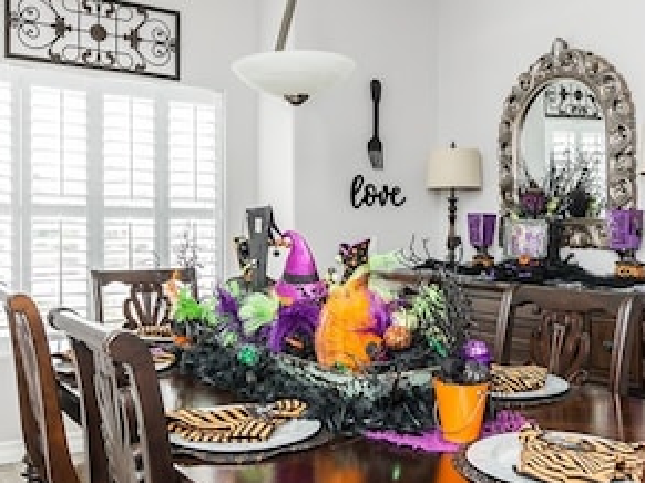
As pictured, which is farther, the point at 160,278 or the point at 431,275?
the point at 160,278

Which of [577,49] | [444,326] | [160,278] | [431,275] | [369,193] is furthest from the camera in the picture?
[369,193]

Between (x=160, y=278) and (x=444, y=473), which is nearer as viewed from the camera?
(x=444, y=473)

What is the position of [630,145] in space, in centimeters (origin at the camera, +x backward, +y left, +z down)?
(-376, -159, -49)

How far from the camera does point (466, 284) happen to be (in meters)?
3.85

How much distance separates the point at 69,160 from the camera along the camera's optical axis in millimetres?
4253

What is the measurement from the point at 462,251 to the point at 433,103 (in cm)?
104

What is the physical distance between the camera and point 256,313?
200cm

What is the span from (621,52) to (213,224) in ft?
8.36

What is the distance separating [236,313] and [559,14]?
299 centimetres

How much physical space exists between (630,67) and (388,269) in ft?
8.38

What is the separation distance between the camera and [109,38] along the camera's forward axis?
14.3 feet

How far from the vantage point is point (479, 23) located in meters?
4.72

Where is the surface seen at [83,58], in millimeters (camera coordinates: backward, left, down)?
(-4273, 1320, -1016)

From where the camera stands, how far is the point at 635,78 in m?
3.75

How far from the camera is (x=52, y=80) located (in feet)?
13.8

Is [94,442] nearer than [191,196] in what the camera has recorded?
Yes

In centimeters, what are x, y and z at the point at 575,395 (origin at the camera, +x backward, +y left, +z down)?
(-196, -68, 41)

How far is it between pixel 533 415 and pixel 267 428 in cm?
65

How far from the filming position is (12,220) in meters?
4.10

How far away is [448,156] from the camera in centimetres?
460

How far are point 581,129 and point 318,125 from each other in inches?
60.7

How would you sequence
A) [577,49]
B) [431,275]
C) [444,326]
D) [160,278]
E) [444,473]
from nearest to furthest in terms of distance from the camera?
1. [444,473]
2. [444,326]
3. [431,275]
4. [160,278]
5. [577,49]
